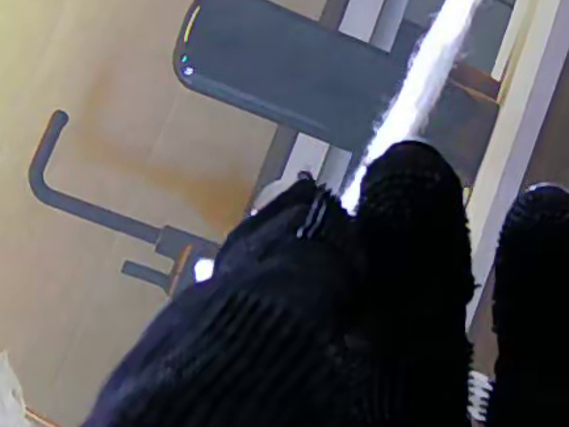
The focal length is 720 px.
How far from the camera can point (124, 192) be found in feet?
1.773

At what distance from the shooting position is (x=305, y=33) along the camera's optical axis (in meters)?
0.539

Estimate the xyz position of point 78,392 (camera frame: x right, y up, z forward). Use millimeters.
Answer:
(-140, -123, 539)

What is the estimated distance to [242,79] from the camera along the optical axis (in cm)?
53.9

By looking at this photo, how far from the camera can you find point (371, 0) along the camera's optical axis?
21.35 inches

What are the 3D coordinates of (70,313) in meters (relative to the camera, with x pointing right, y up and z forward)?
(-0.147, -0.069, 0.540)

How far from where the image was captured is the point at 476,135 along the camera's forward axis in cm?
53.2

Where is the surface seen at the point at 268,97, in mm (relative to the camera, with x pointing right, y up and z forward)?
(-10, 87, 539)

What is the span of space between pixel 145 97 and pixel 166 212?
0.085 meters

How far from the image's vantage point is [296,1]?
0.539 meters

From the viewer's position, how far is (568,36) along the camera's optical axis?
485 millimetres

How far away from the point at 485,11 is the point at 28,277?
394 millimetres

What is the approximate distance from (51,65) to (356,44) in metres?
0.222

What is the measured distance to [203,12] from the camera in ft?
1.765

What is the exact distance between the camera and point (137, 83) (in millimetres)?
539

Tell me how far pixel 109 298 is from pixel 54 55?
179 millimetres
